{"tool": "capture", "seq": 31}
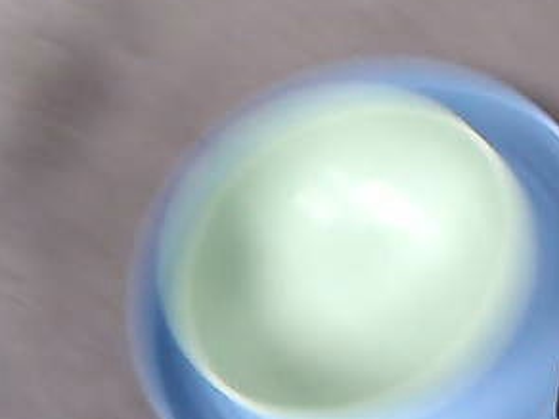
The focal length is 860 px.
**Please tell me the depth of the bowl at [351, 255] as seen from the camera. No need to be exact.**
386 millimetres.

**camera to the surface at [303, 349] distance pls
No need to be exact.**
374 millimetres.

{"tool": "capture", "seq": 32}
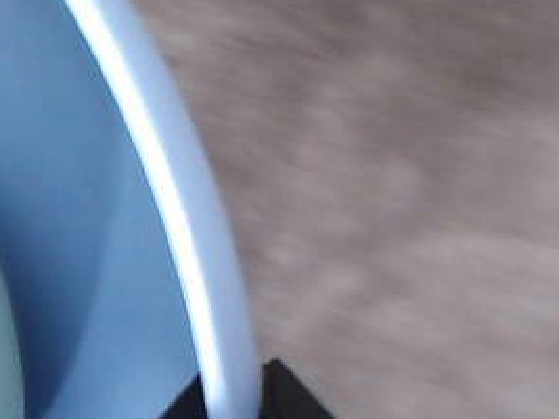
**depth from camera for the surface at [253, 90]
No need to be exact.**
203 millimetres.

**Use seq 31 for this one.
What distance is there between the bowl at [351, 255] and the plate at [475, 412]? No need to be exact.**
85 millimetres.

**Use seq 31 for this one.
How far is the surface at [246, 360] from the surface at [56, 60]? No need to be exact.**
239 millimetres.

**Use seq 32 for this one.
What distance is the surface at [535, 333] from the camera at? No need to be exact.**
172 millimetres.

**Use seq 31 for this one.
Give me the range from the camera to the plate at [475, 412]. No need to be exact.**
343 millimetres.

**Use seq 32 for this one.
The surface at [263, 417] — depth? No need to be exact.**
107 millimetres.

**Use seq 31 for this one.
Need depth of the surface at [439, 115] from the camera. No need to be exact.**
350 millimetres.

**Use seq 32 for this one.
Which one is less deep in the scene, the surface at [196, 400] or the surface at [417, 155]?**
The surface at [196, 400].

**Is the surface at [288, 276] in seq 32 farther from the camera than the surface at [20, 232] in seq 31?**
No.

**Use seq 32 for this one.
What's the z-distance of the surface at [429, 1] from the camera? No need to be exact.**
180 millimetres.

